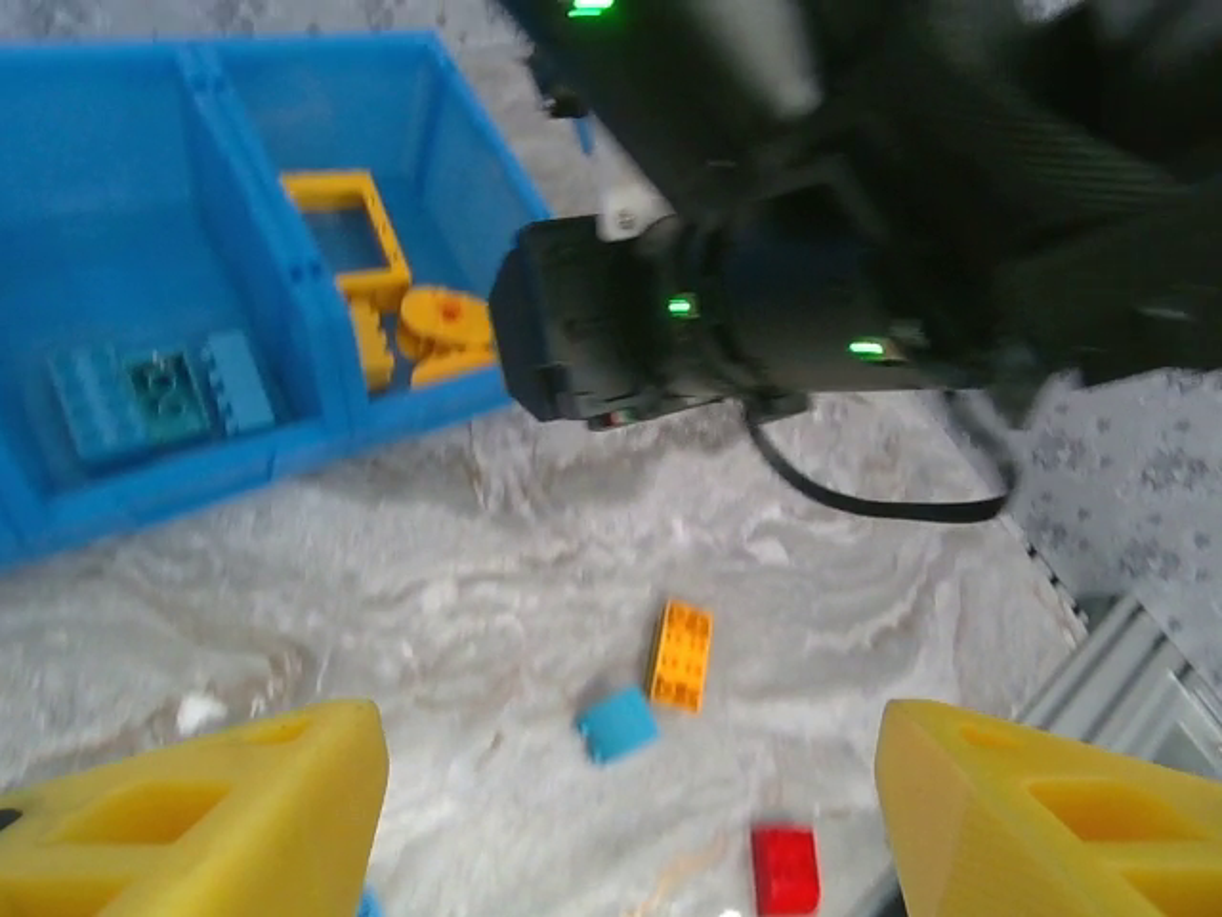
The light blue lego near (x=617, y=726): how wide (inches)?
Roughly 1.6 inches.
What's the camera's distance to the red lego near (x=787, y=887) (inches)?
Roughly 16.2 inches.
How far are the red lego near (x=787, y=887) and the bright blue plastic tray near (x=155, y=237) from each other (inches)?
Roughly 21.5 inches.
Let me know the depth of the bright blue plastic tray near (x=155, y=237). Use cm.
Roughly 47.2 centimeters.
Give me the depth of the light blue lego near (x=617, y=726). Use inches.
Roughly 16.3 inches.
